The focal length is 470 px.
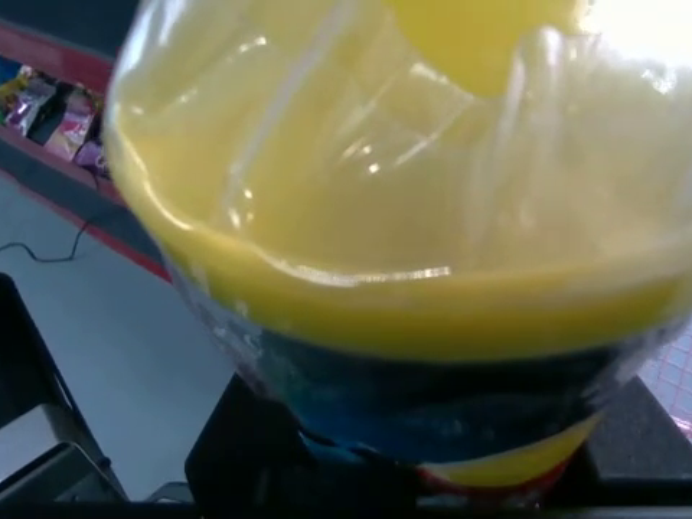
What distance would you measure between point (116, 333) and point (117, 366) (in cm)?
10.3

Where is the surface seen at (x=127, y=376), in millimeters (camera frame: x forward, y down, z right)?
(1367, 329, -607)

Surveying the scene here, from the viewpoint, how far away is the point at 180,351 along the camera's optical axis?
1358 mm

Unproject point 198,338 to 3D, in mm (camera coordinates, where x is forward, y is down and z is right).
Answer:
(1359, 220, -411)

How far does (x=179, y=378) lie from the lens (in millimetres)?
1326

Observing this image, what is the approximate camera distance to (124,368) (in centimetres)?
138.0

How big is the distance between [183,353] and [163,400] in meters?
0.129

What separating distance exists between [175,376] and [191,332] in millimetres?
127

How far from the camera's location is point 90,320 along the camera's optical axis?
147.7 cm

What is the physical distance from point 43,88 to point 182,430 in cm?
91.6

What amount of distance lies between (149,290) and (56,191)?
52.0 cm

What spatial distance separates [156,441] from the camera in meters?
1.266

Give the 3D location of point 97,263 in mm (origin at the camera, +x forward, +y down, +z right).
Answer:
(1564, 12, -788)

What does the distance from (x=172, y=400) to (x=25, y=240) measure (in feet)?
2.796

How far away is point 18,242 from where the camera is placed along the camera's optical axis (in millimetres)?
1683

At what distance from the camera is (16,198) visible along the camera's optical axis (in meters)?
1.780

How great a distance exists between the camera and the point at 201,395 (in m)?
1.288

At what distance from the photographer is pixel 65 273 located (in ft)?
5.178
